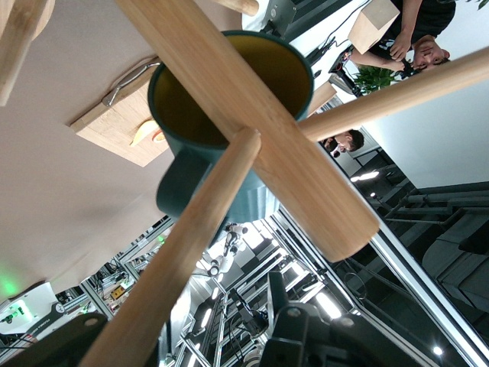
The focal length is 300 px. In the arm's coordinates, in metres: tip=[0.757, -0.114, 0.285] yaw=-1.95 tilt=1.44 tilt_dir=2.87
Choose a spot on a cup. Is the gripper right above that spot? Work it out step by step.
Cup: pixel (197, 144)
Going straight down, the gripper lands at: (19, 46)
Gap right in the image: about 0.042 m
Gap up in the image: about 0.048 m (as if seen from straight overhead; perspective puts the point's pixel below the landing spot)
Image right, in the arm's axes = (cos(yaw), sin(yaw)) = (cos(-1.95), sin(-1.95)) = (-0.370, -0.929)
Image up, in the arm's axes = (-sin(yaw), cos(yaw)) = (0.929, -0.370)
Move = gap right * image right + gap up * image up = 0.042 * (-0.370, -0.929) + 0.048 * (0.929, -0.370) = (0.029, -0.057) m
New position = tip + move = (0.757, -0.114) + (0.029, -0.057) = (0.786, -0.171) m
Length of the move = sqrt(0.029^2 + (-0.057)^2) = 0.064 m
Lined up (within 0.02 m)? 0.064 >= 0.02, so no
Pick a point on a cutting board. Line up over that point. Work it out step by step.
Cutting board: pixel (111, 126)
Going straight down, the gripper lands at: (19, 46)
Gap right in the image: about -0.043 m (as if seen from straight overhead; perspective puts the point's pixel right of the landing spot)
Gap up in the image: about -0.305 m
Image right, in the arm's axes = (cos(yaw), sin(yaw)) = (cos(-1.95), sin(-1.95)) = (-0.370, -0.929)
Image up, in the arm's axes = (-sin(yaw), cos(yaw)) = (0.929, -0.370)
Move = gap right * image right + gap up * image up = -0.043 * (-0.370, -0.929) + (-0.305) * (0.929, -0.370) = (-0.267, 0.153) m
New position = tip + move = (0.757, -0.114) + (-0.267, 0.153) = (0.490, 0.039) m
Length of the move = sqrt((-0.267)^2 + 0.153^2) = 0.308 m
Lined up already (within 0.02 m)? 0.308 >= 0.02, so no
